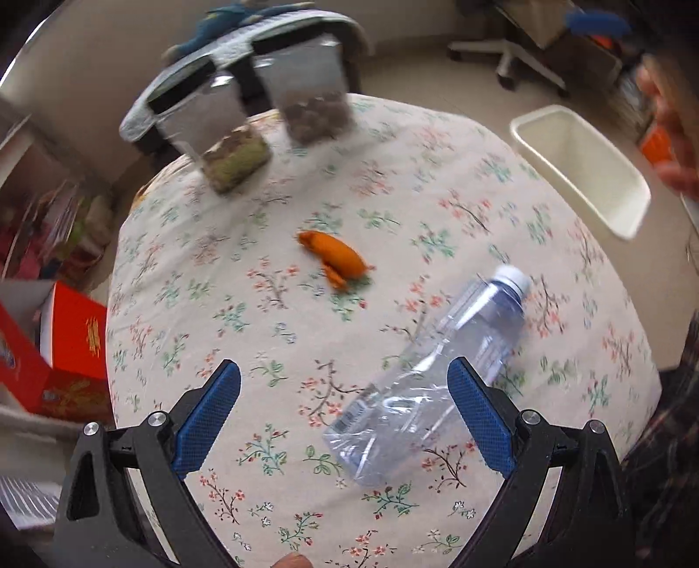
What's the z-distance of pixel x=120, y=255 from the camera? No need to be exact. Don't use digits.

Thirty-three centimetres.

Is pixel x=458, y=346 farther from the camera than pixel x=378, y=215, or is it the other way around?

Pixel x=378, y=215.

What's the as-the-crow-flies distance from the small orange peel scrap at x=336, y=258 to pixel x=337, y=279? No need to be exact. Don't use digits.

Two centimetres.

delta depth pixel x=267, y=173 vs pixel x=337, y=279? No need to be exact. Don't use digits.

Eight centimetres.

